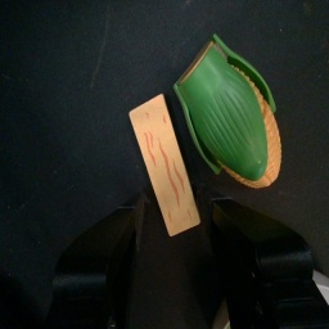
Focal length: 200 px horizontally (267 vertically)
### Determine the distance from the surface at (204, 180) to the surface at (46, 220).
0.138 meters

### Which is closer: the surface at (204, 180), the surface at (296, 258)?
the surface at (296, 258)

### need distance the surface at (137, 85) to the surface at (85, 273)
0.104 meters

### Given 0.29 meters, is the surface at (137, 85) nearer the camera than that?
yes

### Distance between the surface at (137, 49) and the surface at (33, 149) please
0.103 meters

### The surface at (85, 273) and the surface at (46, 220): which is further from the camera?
the surface at (46, 220)

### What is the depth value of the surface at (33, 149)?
0.162 meters

